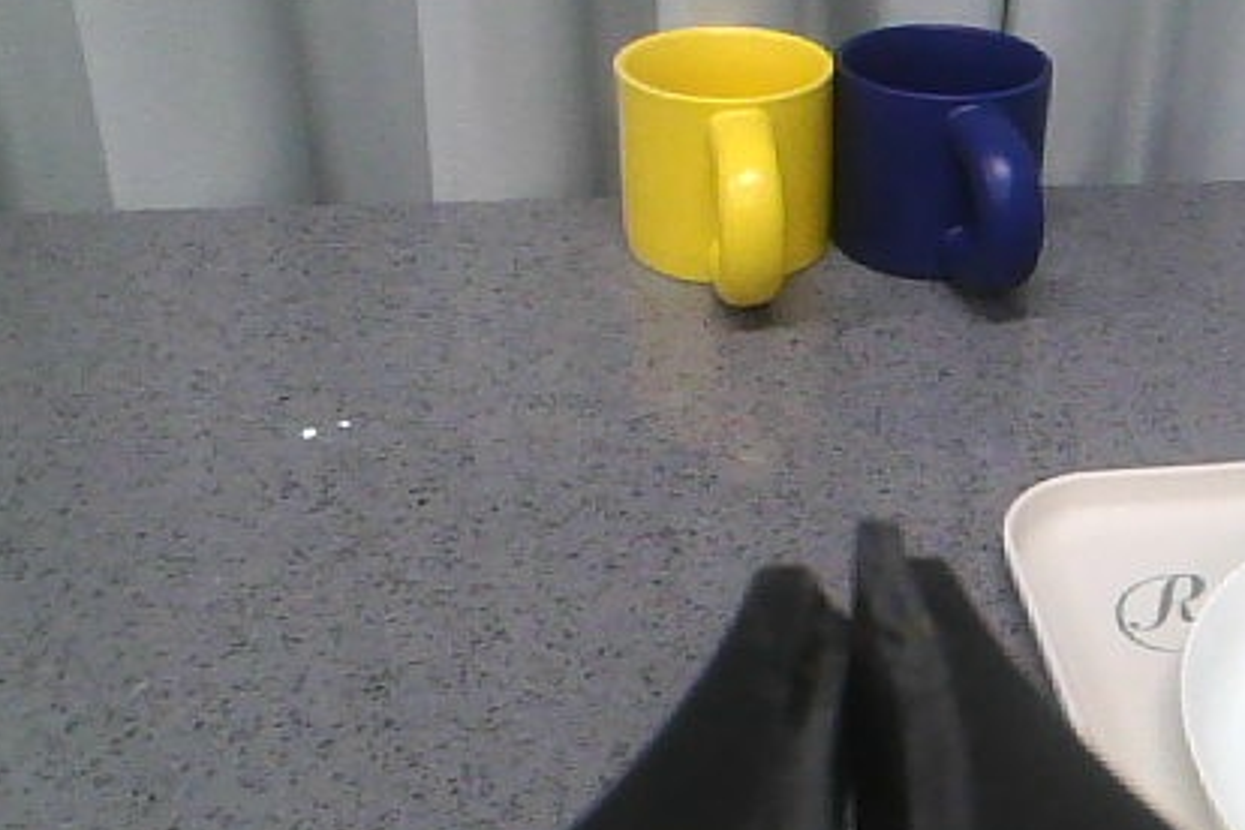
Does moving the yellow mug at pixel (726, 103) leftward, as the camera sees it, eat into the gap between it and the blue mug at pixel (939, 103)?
no
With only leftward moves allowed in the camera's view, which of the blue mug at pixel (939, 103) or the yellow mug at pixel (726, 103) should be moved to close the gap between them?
the blue mug
